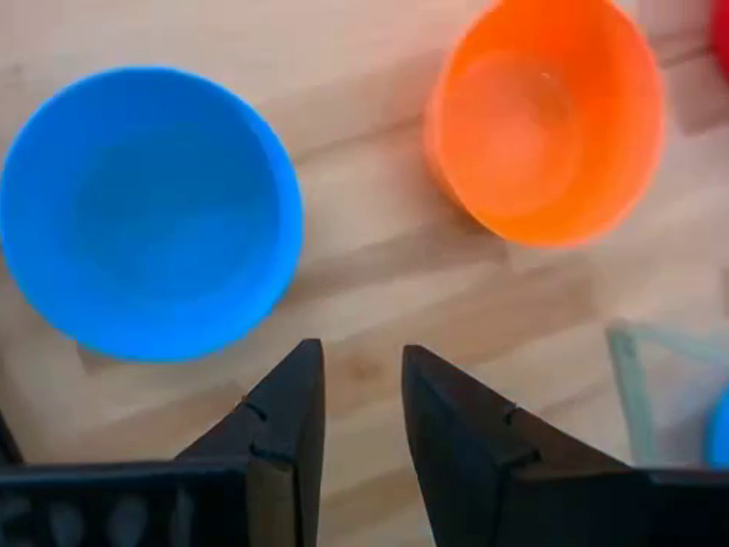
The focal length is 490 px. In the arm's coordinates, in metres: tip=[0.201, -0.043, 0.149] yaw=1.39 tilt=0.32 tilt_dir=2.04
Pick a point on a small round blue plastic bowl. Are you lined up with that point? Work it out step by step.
Small round blue plastic bowl: pixel (149, 211)
Where the gripper would land: (284, 285)
Gap right in the picture ~ -0.058 m
Gap up in the picture ~ 0.032 m
Picture right, in the arm's axes = (cos(yaw), sin(yaw)) = (cos(1.39), sin(1.39)) = (0.180, 0.984)
Picture up, in the arm's axes = (-sin(yaw), cos(yaw)) = (-0.984, 0.180)
Move = gap right * picture right + gap up * picture up = -0.058 * (0.180, 0.984) + 0.032 * (-0.984, 0.180) = (-0.042, -0.051) m
New position = tip + move = (0.201, -0.043) + (-0.042, -0.051) = (0.159, -0.094) m
Distance to move = sqrt((-0.042)**2 + (-0.051)**2) = 0.066 m
Lined up (within 0.02 m)? 0.066 >= 0.02, so no
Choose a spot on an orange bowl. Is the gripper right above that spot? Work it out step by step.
Orange bowl: pixel (544, 114)
Where the gripper would land: (284, 285)
Gap right in the picture ~ 0.154 m
Gap up in the picture ~ 0.083 m
Picture right, in the arm's axes = (cos(yaw), sin(yaw)) = (cos(1.39), sin(1.39)) = (0.180, 0.984)
Picture up, in the arm's axes = (-sin(yaw), cos(yaw)) = (-0.984, 0.180)
Move = gap right * picture right + gap up * picture up = 0.154 * (0.180, 0.984) + 0.083 * (-0.984, 0.180) = (-0.054, 0.166) m
New position = tip + move = (0.201, -0.043) + (-0.054, 0.166) = (0.147, 0.123) m
Distance to move = sqrt((-0.054)**2 + 0.166**2) = 0.175 m
Lined up (within 0.02 m)? 0.175 >= 0.02, so no
